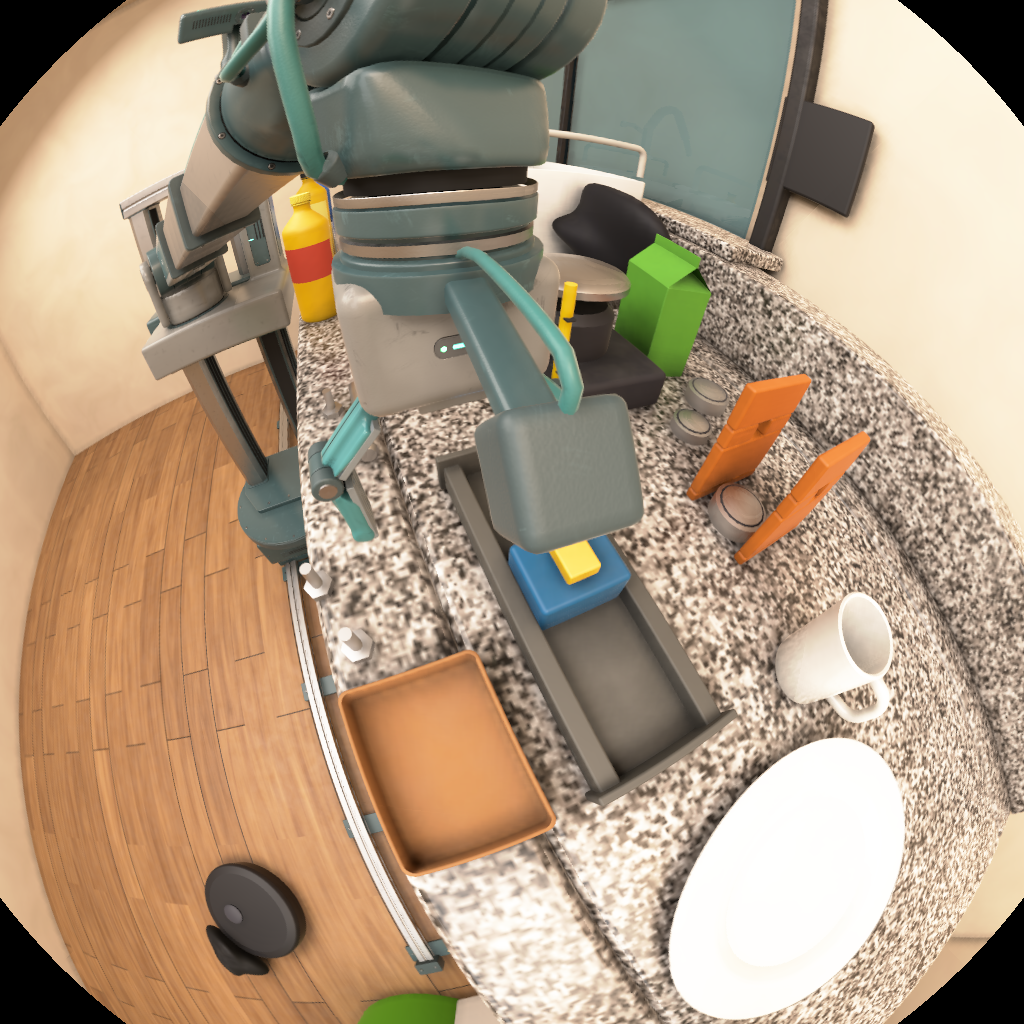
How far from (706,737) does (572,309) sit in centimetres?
35.1

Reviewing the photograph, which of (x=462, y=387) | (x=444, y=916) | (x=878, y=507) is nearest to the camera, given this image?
(x=462, y=387)

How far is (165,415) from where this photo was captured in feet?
5.813

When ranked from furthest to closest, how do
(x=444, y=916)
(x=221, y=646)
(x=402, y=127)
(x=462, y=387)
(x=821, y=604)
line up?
(x=221, y=646) → (x=821, y=604) → (x=444, y=916) → (x=462, y=387) → (x=402, y=127)

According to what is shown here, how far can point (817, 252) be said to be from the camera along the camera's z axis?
0.424m

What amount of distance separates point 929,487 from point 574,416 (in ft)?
1.815

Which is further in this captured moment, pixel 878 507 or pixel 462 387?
pixel 878 507

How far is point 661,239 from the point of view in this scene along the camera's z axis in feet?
1.278

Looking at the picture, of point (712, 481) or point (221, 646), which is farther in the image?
point (221, 646)

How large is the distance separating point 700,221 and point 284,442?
1.784m

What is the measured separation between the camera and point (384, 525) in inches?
12.71

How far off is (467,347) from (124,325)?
2882 mm

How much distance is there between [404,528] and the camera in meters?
0.324

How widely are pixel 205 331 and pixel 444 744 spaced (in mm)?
850

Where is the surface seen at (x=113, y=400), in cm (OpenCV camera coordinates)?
(-274.4, -76.8, 155.6)

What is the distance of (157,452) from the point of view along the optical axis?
157.6 cm

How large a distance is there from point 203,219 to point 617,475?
330mm

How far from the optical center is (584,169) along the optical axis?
724mm

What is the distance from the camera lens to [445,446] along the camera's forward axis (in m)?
0.382

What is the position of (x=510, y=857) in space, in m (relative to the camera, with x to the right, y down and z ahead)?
(-0.001, 0.221, 0.178)

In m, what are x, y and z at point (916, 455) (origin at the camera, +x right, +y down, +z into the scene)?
(0.502, -0.070, 0.286)

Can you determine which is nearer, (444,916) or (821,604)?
(444,916)

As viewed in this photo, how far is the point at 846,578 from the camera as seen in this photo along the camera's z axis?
12.11 inches
